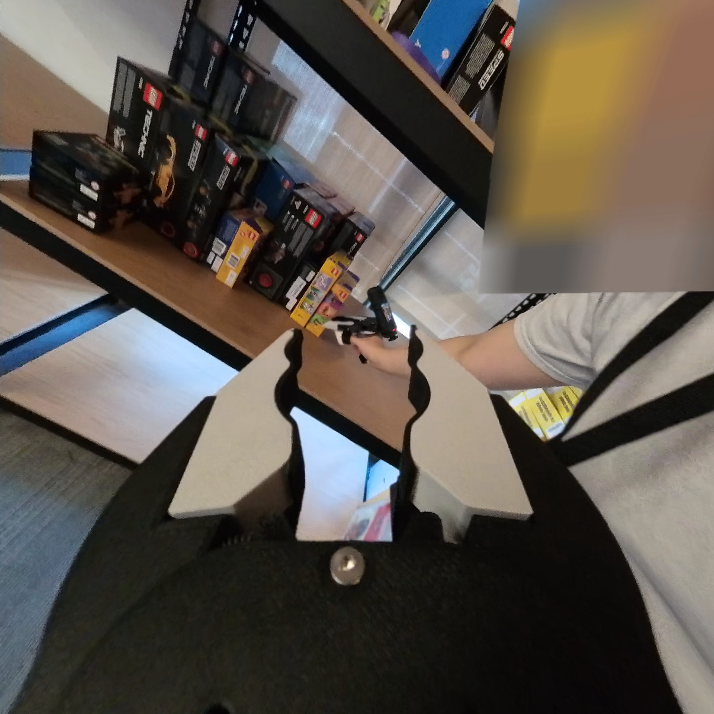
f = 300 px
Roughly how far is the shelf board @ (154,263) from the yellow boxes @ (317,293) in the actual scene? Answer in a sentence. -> The straight-line distance between the shelf board @ (154,263) and the yellow boxes @ (317,293) is 34.6 centimeters.
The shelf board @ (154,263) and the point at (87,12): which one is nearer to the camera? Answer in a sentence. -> Between the shelf board @ (154,263) and the point at (87,12), the one closer to the camera is the shelf board @ (154,263).
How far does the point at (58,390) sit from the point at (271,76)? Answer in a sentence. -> Measured point to point, the point at (271,76) and the point at (58,390) are 105.0 centimeters apart.
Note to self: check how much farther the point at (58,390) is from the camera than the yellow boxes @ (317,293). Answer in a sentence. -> Compared with the yellow boxes @ (317,293), the point at (58,390) is farther from the lens by 12.0 centimeters.
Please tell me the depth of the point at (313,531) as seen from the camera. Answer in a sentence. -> The point at (313,531) appears at a camera distance of 105.4 centimeters.
